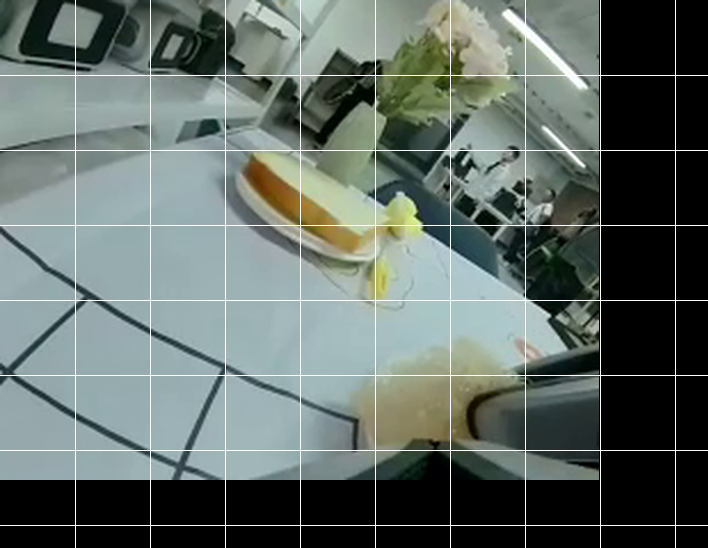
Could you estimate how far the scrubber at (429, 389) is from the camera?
5.4in

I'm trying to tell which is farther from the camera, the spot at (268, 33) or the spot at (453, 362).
the spot at (268, 33)

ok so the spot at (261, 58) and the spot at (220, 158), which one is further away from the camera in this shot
the spot at (261, 58)

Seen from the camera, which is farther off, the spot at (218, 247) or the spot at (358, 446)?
the spot at (218, 247)

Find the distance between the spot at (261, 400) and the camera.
6.0in

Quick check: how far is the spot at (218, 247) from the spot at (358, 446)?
6.0in

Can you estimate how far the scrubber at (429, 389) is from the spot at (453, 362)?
0.7in

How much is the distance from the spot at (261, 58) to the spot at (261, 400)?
197.3in

